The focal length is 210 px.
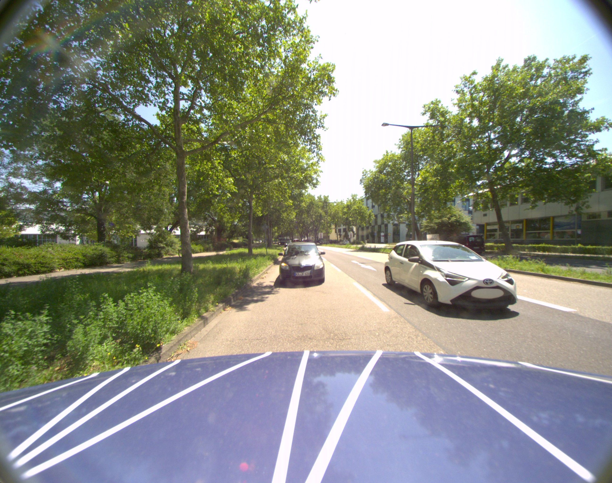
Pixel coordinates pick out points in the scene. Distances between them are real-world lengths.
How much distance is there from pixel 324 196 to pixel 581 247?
160 ft

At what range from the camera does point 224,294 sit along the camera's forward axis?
17.4ft

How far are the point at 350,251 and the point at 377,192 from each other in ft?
30.2

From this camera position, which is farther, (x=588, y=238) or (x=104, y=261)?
(x=588, y=238)

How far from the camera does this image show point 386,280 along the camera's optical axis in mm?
7178

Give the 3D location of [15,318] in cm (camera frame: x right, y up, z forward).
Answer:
(-472, -121, 347)

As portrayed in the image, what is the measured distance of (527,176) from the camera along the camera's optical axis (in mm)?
16319

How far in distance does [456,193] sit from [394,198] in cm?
691

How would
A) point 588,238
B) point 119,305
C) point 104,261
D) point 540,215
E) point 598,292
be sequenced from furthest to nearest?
point 540,215 → point 588,238 → point 104,261 → point 598,292 → point 119,305

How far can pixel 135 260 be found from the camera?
1535 cm

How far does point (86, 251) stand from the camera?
12598 millimetres

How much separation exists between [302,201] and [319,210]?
22.3m

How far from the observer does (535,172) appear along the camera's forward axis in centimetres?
1638

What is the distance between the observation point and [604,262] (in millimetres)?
12387

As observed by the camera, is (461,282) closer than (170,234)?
Yes

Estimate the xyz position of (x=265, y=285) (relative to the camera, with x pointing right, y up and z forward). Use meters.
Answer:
(-1.60, -1.59, 8.31)

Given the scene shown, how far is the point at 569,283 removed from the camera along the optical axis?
7173 mm

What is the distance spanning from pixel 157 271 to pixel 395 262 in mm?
10890

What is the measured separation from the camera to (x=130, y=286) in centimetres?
691

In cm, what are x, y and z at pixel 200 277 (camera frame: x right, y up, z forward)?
(-436, -139, 877)

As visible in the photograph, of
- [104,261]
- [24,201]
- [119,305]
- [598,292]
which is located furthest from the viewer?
[24,201]

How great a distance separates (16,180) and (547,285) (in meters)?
28.4
